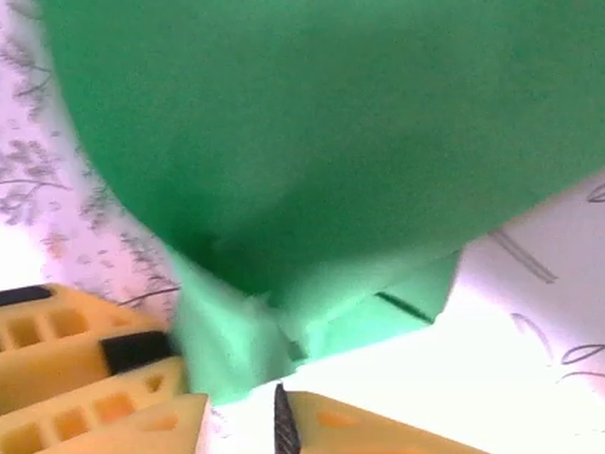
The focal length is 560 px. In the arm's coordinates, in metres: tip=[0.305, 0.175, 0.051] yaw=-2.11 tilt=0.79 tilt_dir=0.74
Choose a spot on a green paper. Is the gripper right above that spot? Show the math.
Green paper: pixel (332, 66)
Where the gripper would land: (372, 335)
Gap right in the picture ~ -0.007 m
Gap up in the picture ~ 0.056 m
Picture right, in the arm's axes = (cos(yaw), sin(yaw)) = (cos(-2.11), sin(-2.11)) = (-0.513, -0.858)
Picture up, in the arm's axes = (-sin(yaw), cos(yaw)) = (0.858, -0.513)
Move = gap right * picture right + gap up * picture up = -0.007 * (-0.513, -0.858) + 0.056 * (0.858, -0.513) = (0.052, -0.023) m
New position = tip + move = (0.305, 0.175) + (0.052, -0.023) = (0.357, 0.152) m
Distance to move = sqrt(0.052**2 + (-0.023)**2) = 0.057 m
Lined up (within 0.02 m)? 0.057 >= 0.02, so no
